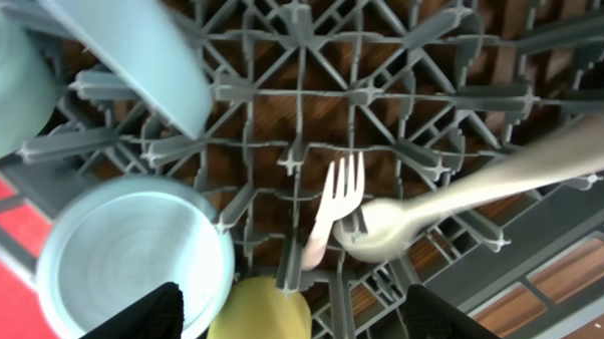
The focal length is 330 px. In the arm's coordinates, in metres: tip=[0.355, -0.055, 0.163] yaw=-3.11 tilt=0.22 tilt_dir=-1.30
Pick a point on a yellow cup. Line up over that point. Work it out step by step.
Yellow cup: at (261, 323)
Spot straight below the gripper: (305, 178)
Gap right in the picture ≈ -0.027 m
Gap up in the picture ≈ -0.087 m
Picture right, in the arm's axes = (cos(yaw), sin(yaw)) = (cos(-3.11), sin(-3.11)) = (-1.000, -0.032)
Picture up, in the arm's axes = (-sin(yaw), cos(yaw)) = (0.032, -1.000)
Move = gap right × picture right + gap up × picture up = -0.027 × (-1.000, -0.032) + (-0.087) × (0.032, -1.000) = (0.024, 0.088) m
Goal = tip + move = (0.355, -0.055) + (0.024, 0.088) = (0.379, 0.033) m
Distance to move = √(0.024² + 0.088²) = 0.091 m
Lined up to begin with (within 0.02 m)? 0.091 ≥ 0.02, so no
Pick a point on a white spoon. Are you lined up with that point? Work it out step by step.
White spoon: at (446, 205)
Spot straight below the gripper: (305, 178)
Gap right in the picture ≈ 0.101 m
Gap up in the picture ≈ -0.012 m
Picture right, in the arm's axes = (cos(yaw), sin(yaw)) = (cos(-3.11), sin(-3.11)) = (-1.000, -0.032)
Picture up, in the arm's axes = (-sin(yaw), cos(yaw)) = (0.032, -1.000)
Move = gap right × picture right + gap up × picture up = 0.101 × (-1.000, -0.032) + (-0.012) × (0.032, -1.000) = (-0.101, 0.009) m
Goal = tip + move = (0.355, -0.055) + (-0.101, 0.009) = (0.254, -0.046) m
Distance to move = √((-0.101)² + 0.009²) = 0.101 m
Lined up (within 0.02 m)? 0.101 ≥ 0.02, so no
